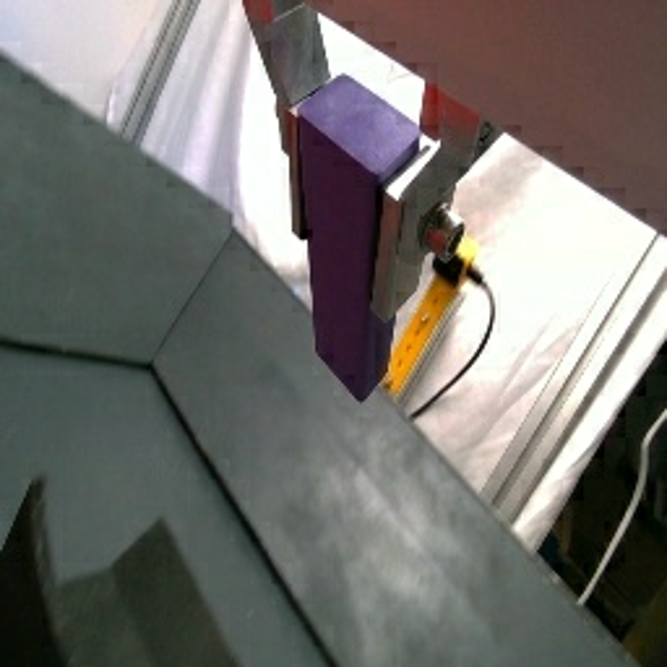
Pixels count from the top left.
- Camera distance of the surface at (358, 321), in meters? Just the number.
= 0.152
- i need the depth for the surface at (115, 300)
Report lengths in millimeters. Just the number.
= 467
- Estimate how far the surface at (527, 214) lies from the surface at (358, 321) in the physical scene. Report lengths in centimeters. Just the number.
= 49.7
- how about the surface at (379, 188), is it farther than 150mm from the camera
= nope
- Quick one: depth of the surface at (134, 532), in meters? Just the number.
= 0.322
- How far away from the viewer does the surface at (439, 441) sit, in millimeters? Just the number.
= 560
